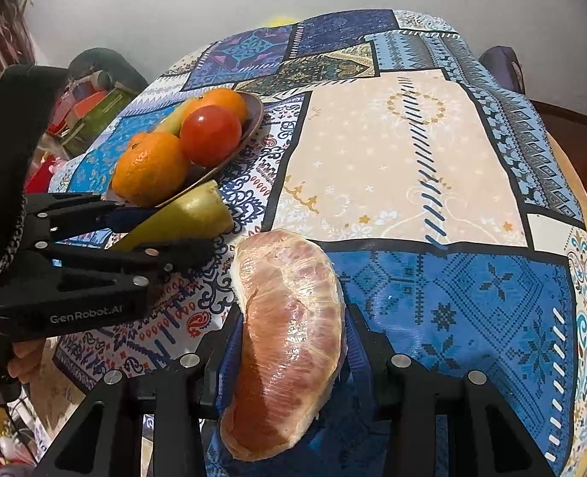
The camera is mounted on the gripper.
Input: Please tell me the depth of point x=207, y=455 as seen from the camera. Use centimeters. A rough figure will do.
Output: 10
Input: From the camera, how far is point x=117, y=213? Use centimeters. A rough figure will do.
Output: 15
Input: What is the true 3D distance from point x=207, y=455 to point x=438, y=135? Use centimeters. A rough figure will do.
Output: 26
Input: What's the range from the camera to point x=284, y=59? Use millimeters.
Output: 411
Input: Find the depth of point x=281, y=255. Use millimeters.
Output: 117
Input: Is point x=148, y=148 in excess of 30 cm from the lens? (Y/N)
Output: N
